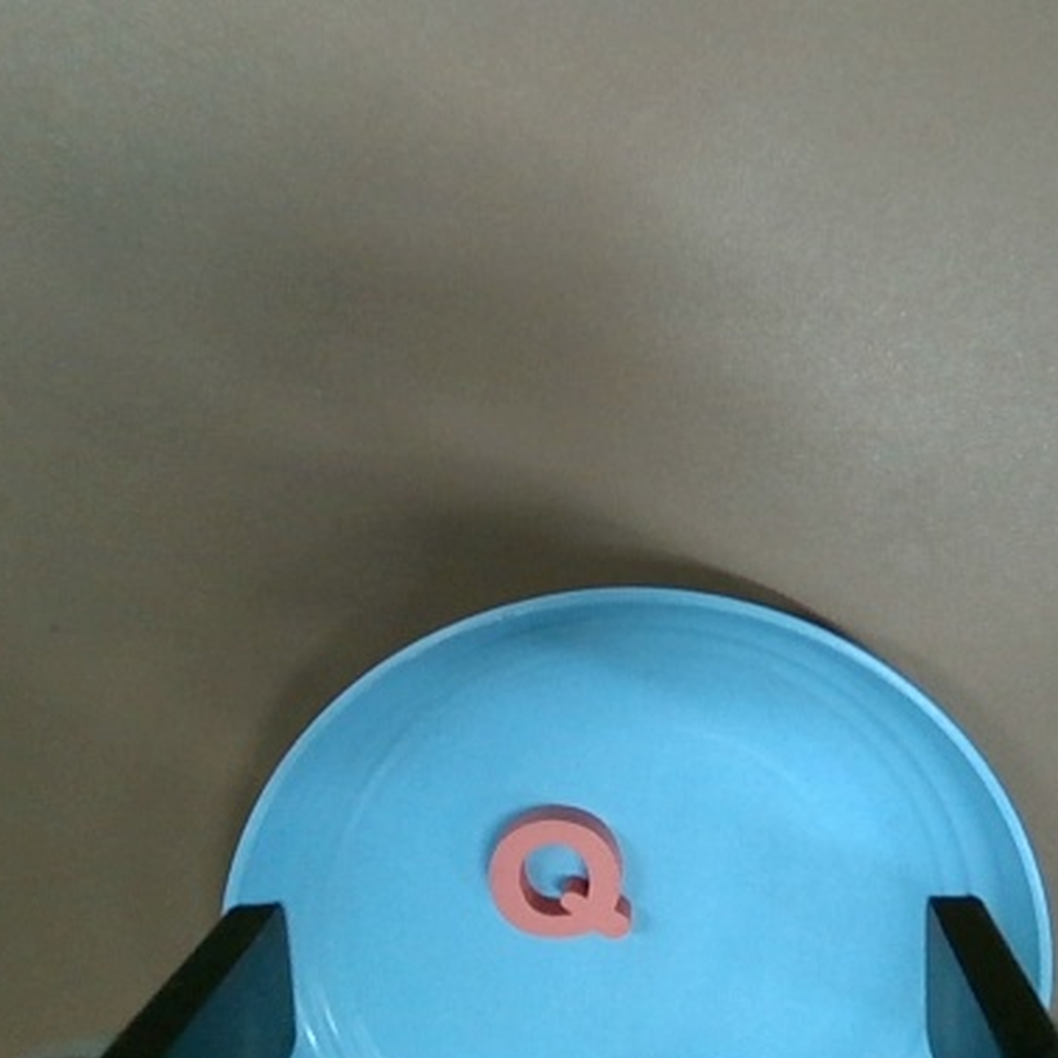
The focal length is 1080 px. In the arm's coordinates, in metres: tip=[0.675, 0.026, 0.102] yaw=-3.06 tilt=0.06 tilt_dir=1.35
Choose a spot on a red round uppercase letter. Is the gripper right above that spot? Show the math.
Red round uppercase letter: at (593, 905)
Going straight down, the gripper lands at: (639, 699)
Gap right in the image: about -0.012 m
Gap up in the image: about -0.051 m
Image right, in the arm's axes = (cos(yaw), sin(yaw)) = (cos(-3.06), sin(-3.06)) = (-0.997, -0.082)
Image up, in the arm's axes = (-sin(yaw), cos(yaw)) = (0.082, -0.997)
Move = gap right * image right + gap up * image up = -0.012 * (-0.997, -0.082) + (-0.051) * (0.082, -0.997) = (0.008, 0.052) m
Goal = tip + move = (0.675, 0.026) + (0.008, 0.052) = (0.683, 0.078) m
Length of the move = sqrt(0.008^2 + 0.052^2) = 0.053 m
Lined up (within 0.02 m)? 0.053 >= 0.02, so no
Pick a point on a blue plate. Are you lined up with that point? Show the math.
Blue plate: at (791, 796)
Going straight down, the gripper lands at: (639, 699)
Gap right in the image: about 0.037 m
Gap up in the image: about -0.026 m
Image right, in the arm's axes = (cos(yaw), sin(yaw)) = (cos(-3.06), sin(-3.06)) = (-0.997, -0.082)
Image up, in the arm's axes = (-sin(yaw), cos(yaw)) = (0.082, -0.997)
Move = gap right * image right + gap up * image up = 0.037 * (-0.997, -0.082) + (-0.026) * (0.082, -0.997) = (-0.039, 0.023) m
Goal = tip + move = (0.675, 0.026) + (-0.039, 0.023) = (0.636, 0.049) m
Length of the move = sqrt((-0.039)^2 + 0.023^2) = 0.045 m
Lined up (within 0.02 m)? 0.045 >= 0.02, so no
